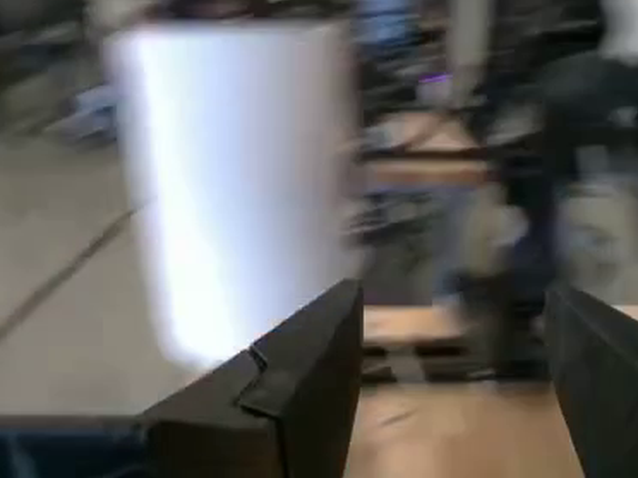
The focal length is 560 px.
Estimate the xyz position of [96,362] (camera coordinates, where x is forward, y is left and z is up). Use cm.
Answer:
(232.7, 84.5, -47.7)

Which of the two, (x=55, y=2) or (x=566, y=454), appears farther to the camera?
(x=55, y=2)

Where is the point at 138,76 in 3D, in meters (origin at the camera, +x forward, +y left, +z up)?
(0.371, 0.113, 0.104)

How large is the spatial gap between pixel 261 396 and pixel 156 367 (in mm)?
2335

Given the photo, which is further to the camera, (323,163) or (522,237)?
(522,237)

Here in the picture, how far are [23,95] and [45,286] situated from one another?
199.3 centimetres

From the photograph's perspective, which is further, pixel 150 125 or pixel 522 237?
pixel 522 237

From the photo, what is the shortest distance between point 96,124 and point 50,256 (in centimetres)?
145.0

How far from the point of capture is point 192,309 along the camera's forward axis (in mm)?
438

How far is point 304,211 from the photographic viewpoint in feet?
1.434

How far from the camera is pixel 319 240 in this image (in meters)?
0.458

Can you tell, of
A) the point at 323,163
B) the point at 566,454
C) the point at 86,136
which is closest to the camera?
the point at 323,163

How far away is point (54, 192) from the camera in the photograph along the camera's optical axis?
13.532 feet

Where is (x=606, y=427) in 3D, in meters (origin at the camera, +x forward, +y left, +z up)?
(0.076, -0.042, -0.028)

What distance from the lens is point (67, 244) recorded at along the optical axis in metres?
3.462

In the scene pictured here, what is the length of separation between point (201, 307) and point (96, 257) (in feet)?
10.095

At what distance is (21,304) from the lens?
9.234 feet

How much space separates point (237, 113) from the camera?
0.381 metres

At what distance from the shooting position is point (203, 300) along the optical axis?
1.424 ft

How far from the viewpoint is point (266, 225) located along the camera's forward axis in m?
0.419

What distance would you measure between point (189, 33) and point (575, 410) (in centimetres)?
33.4

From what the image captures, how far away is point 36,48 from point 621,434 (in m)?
4.791

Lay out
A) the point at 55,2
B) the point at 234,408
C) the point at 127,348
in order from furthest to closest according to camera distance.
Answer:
the point at 55,2 > the point at 127,348 > the point at 234,408
